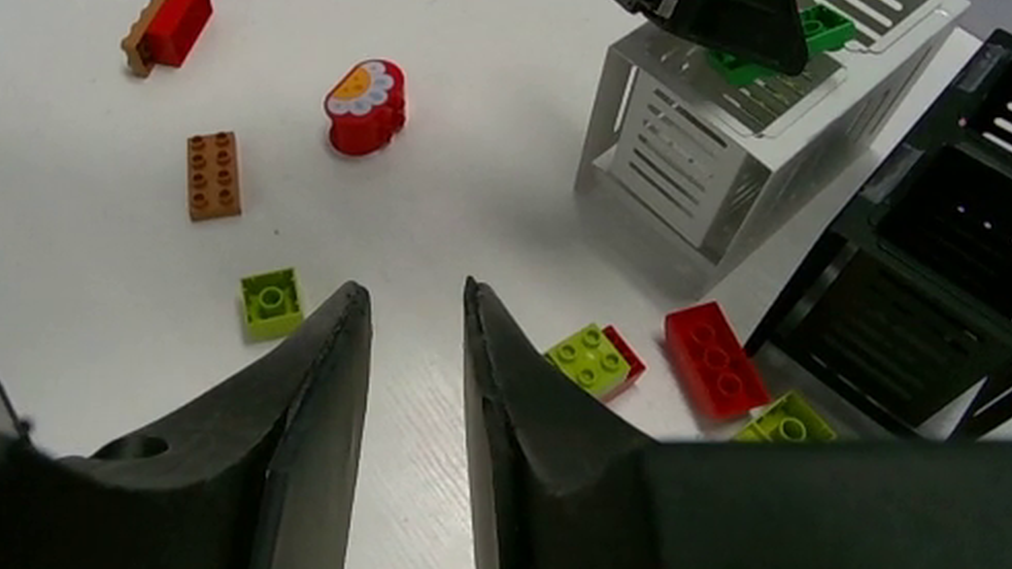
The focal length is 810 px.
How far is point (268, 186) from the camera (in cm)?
52.9
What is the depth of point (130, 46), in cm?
56.3
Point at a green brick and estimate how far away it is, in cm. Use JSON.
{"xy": [273, 302], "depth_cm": 47.0}
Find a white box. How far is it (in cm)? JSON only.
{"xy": [712, 159], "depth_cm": 42.1}
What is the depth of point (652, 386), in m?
0.452
